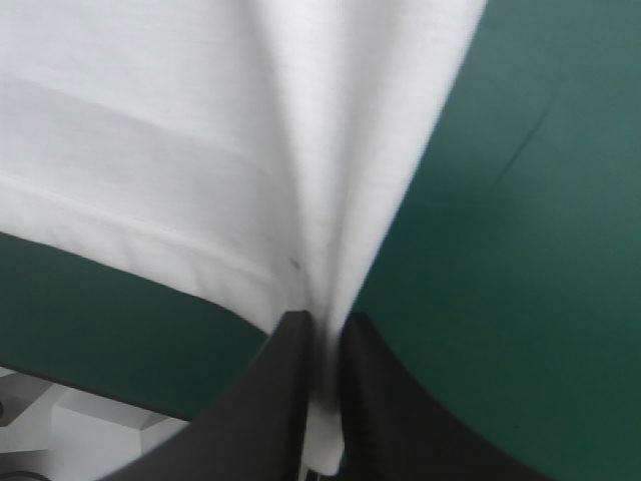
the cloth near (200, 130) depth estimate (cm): 15.9
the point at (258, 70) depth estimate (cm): 14.9
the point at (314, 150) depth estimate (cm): 14.8
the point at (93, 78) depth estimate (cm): 15.6
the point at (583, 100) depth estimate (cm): 14.3
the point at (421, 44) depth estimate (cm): 13.9
